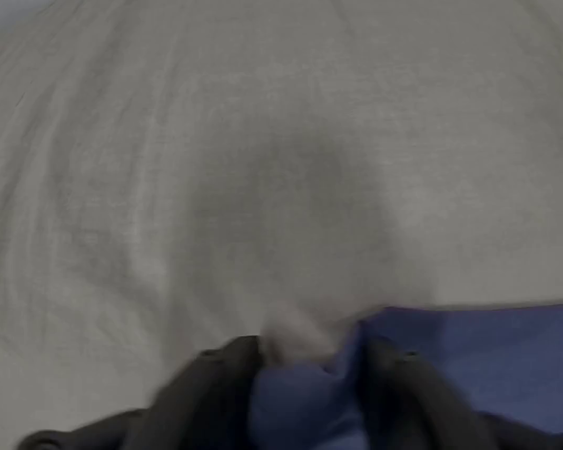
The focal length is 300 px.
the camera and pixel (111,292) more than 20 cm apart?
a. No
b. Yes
a
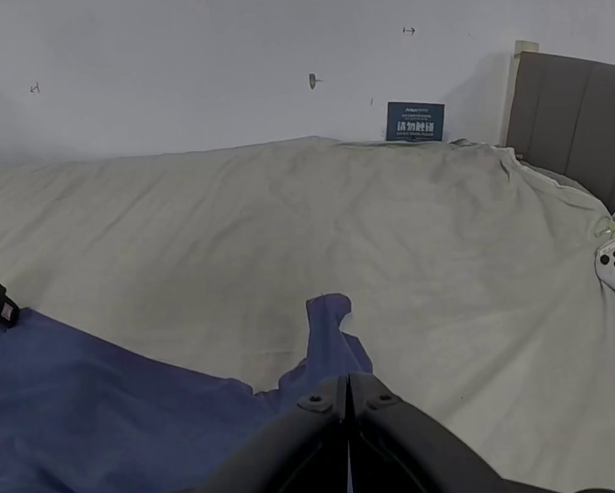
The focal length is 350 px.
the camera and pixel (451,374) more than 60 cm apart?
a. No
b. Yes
a
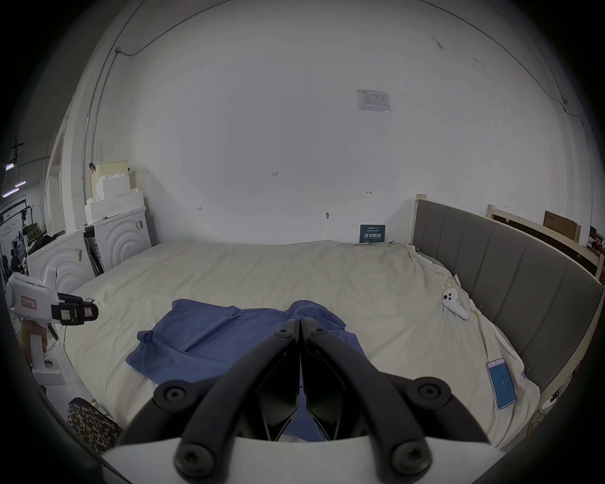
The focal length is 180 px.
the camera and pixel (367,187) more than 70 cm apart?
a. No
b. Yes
b
